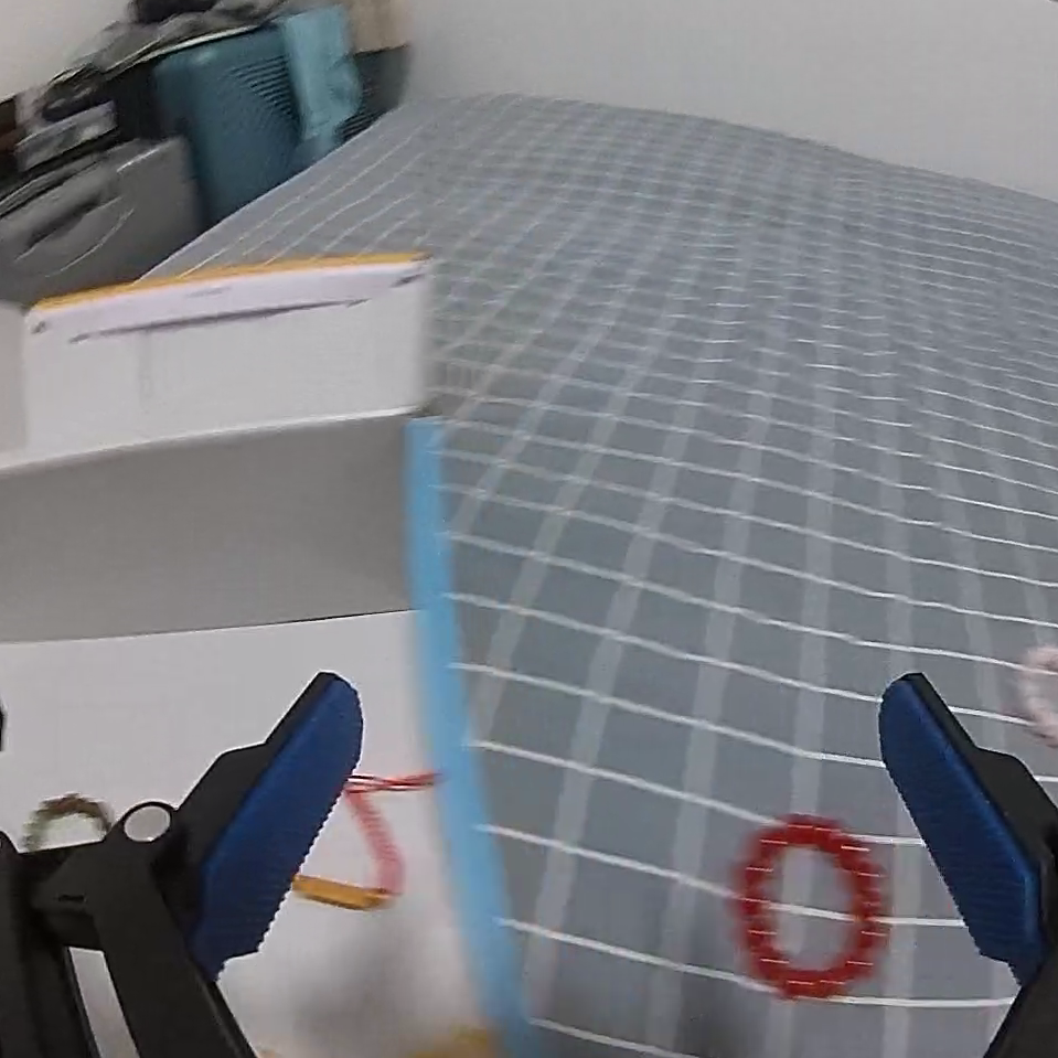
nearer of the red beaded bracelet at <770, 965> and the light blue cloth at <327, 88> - the red beaded bracelet
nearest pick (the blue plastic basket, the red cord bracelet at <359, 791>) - the red cord bracelet
